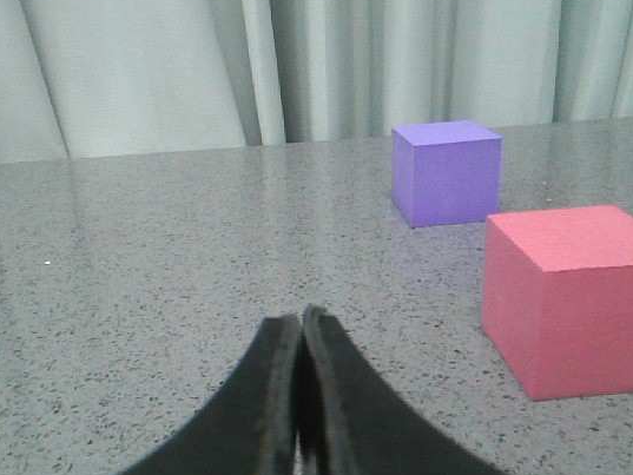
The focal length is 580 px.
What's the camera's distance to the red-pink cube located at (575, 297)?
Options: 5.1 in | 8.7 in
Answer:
8.7 in
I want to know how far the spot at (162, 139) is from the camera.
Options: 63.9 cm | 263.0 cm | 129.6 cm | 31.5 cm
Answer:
63.9 cm
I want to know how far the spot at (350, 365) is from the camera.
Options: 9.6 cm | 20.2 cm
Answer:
9.6 cm
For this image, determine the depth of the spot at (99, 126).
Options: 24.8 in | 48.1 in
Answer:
24.8 in
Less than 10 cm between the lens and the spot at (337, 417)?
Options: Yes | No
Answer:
Yes
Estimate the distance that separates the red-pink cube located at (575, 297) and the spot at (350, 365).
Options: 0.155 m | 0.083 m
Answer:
0.155 m
